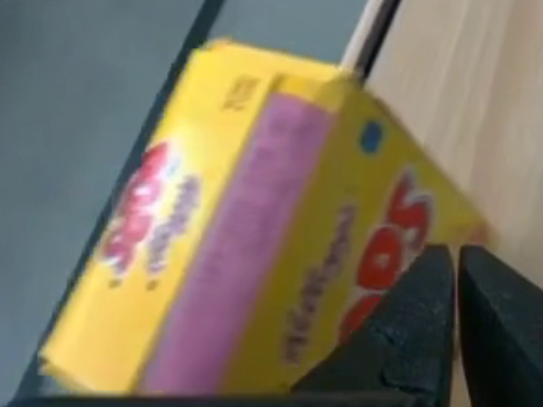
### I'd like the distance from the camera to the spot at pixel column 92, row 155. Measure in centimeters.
167.9 cm

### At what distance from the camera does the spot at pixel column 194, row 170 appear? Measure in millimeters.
114 mm

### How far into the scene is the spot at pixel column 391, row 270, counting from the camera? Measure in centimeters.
13.6 cm

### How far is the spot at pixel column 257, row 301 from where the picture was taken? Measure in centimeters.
10.6 cm

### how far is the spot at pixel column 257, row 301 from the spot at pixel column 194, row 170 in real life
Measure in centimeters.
2.7 cm

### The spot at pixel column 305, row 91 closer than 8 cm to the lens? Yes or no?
no

